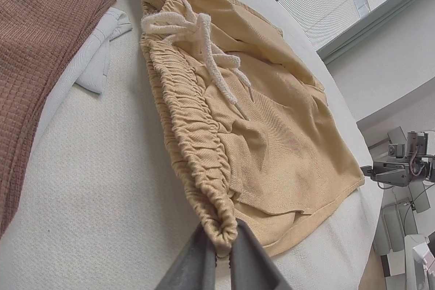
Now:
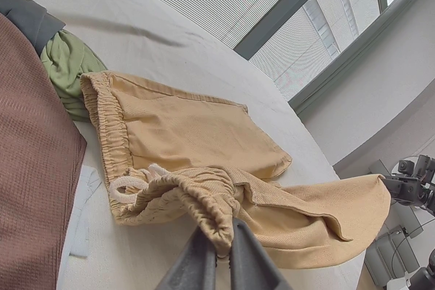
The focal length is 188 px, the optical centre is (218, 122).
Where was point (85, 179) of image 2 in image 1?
[114, 16]
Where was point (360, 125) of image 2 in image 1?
[386, 87]
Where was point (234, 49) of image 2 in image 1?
out of view
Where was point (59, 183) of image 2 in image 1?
[83, 1]
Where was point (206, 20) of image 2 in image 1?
out of view
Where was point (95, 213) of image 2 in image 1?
[120, 53]
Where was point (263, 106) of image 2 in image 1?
[294, 39]
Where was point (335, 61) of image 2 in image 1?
[368, 15]
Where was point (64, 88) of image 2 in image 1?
out of view
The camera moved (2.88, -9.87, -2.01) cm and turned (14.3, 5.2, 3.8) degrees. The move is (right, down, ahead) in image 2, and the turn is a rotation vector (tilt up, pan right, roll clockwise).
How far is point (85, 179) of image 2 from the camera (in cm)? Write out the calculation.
Same point in image 1: (114, 16)
Lens distortion: too large to triangulate
Depth ~ 15.1 cm
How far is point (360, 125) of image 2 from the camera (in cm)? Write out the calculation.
Same point in image 1: (386, 87)
Lens distortion: too large to triangulate
Depth ~ 168.0 cm
